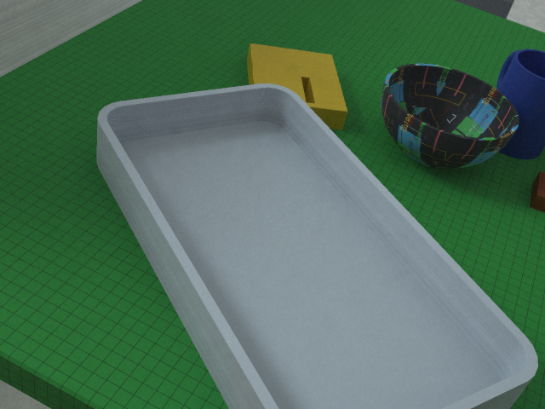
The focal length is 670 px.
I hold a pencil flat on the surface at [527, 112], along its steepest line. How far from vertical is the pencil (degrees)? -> 0
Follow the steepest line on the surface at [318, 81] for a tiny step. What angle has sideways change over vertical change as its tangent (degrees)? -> 90
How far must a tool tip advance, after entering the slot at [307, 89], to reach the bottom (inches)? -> 0.6
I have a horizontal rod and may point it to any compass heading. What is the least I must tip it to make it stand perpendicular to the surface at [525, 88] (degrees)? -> 0
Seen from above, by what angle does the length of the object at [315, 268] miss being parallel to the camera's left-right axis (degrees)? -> 60
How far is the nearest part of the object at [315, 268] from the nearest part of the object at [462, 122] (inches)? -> 2.6
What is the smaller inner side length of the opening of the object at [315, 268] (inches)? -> 6.6
